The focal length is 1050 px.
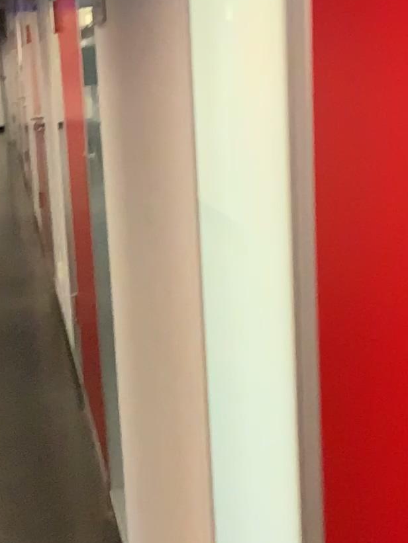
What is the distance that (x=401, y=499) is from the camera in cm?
72

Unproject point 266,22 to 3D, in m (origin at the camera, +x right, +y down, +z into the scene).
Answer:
(0.06, -0.23, 1.00)

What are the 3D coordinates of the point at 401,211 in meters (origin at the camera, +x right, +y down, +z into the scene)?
(0.12, -0.04, 0.67)

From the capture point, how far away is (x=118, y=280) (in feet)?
6.73

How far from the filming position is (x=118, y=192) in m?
1.94

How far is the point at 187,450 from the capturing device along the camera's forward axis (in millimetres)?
1782

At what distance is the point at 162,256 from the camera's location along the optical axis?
5.83 ft

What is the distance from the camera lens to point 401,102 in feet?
2.17

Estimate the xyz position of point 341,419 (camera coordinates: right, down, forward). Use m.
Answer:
(0.11, 0.12, 0.84)

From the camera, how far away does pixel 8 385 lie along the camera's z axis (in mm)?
4560

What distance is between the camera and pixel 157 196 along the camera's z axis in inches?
68.6

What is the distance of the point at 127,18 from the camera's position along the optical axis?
5.67 ft
